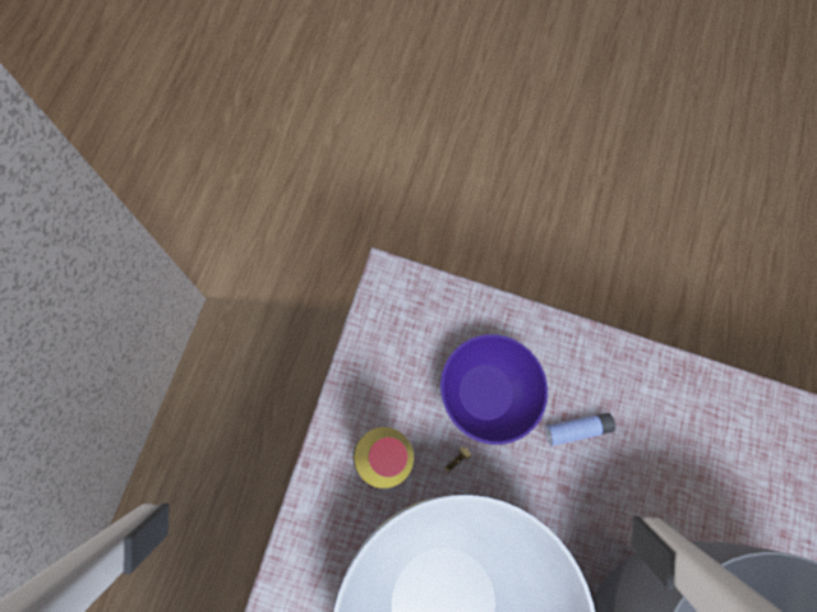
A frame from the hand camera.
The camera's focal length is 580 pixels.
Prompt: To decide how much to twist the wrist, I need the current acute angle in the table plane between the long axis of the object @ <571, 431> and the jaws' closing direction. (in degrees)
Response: 13

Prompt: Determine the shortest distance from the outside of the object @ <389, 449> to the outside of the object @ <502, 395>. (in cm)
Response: 5.2

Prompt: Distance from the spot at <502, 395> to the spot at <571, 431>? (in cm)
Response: 7.8

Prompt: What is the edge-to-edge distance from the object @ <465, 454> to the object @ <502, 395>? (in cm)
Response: 1.8

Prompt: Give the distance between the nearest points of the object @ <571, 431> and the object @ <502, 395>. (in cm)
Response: 2.4

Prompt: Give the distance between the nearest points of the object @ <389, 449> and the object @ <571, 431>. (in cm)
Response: 15.1

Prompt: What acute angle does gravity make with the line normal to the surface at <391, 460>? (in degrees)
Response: 0

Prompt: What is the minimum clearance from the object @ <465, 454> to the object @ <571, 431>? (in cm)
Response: 8.2

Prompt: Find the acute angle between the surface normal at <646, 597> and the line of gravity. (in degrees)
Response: 88

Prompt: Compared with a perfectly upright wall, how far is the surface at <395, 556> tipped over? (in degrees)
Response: 48

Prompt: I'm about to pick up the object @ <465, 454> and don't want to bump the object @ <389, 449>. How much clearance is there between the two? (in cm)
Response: 4.3

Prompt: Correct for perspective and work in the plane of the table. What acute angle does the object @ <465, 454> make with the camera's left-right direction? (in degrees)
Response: 40

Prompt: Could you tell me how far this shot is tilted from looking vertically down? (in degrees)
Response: 16

